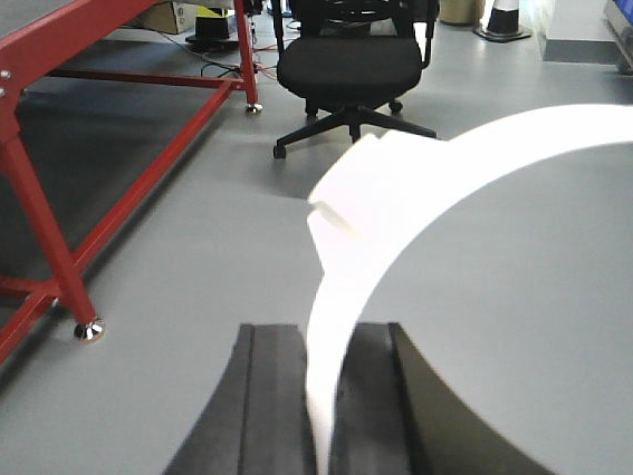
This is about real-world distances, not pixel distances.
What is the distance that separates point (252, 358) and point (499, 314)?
5.076 feet

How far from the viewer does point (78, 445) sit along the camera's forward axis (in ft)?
4.327

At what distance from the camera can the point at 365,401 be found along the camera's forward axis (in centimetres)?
9.1

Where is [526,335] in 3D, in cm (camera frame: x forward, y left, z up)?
(148.4, -55.8, -26.0)

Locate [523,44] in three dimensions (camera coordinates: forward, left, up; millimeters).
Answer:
(3028, -1143, 1075)

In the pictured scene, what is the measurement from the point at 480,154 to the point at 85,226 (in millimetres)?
2055

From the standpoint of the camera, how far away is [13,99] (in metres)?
1.117

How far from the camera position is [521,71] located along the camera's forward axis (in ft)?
9.023

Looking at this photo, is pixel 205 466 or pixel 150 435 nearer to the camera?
pixel 205 466

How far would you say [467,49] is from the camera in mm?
3021

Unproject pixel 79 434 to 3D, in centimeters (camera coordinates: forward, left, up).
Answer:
(134.2, 56.2, -46.8)

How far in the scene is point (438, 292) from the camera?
1618 mm

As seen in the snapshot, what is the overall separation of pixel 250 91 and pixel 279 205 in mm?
779

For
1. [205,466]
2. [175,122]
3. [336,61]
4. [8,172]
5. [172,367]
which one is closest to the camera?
[205,466]

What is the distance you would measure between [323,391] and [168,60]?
3307mm

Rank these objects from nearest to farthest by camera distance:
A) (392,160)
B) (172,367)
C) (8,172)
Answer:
(392,160)
(8,172)
(172,367)

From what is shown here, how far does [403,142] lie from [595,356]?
4.971 feet

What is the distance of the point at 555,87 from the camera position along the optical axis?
2.587 m

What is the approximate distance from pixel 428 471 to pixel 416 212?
0.040 meters

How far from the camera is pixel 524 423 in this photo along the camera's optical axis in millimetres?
1290

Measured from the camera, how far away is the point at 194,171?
7.226ft

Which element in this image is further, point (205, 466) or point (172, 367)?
point (172, 367)

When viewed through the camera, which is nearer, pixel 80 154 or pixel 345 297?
pixel 345 297
